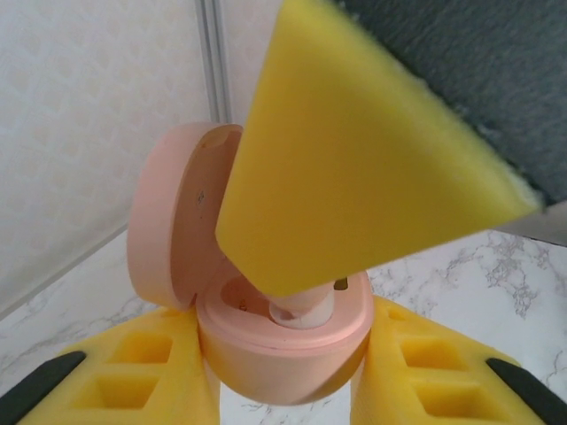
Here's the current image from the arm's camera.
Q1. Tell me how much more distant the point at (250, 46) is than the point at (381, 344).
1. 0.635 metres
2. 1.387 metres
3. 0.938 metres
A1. 1

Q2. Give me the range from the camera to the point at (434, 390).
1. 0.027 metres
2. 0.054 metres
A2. 2

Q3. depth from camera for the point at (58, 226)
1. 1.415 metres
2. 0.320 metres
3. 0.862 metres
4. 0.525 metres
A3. 4

